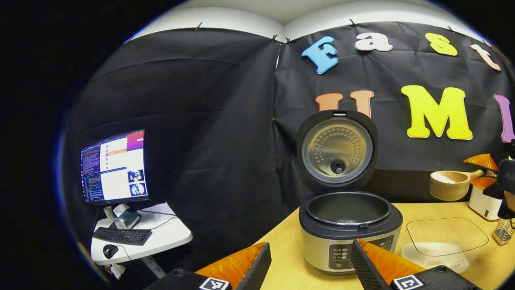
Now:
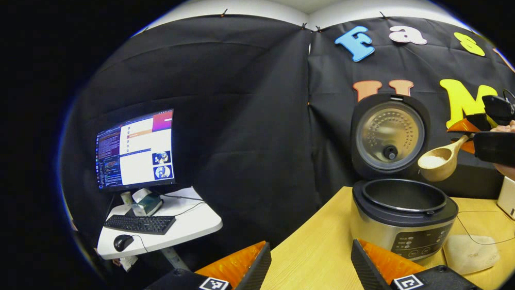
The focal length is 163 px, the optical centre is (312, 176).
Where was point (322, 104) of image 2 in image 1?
[286, 119]
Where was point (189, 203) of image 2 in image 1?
[163, 217]
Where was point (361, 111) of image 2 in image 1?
[306, 129]
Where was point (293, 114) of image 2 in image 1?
[257, 130]
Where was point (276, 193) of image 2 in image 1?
[244, 207]
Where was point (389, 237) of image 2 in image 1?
[327, 250]
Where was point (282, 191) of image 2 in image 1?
[250, 204]
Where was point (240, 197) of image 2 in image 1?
[211, 211]
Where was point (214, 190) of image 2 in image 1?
[186, 205]
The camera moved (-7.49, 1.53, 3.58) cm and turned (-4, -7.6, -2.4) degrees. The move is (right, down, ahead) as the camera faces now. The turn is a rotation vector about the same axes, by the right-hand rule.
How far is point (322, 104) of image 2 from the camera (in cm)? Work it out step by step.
Same point in image 1: (286, 119)
Lens distortion: too large to triangulate
Depth by eye ~ 83.8 cm
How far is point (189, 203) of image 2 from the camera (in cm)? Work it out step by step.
Same point in image 1: (163, 217)
Lens distortion: too large to triangulate
Depth by eye ~ 50.6 cm
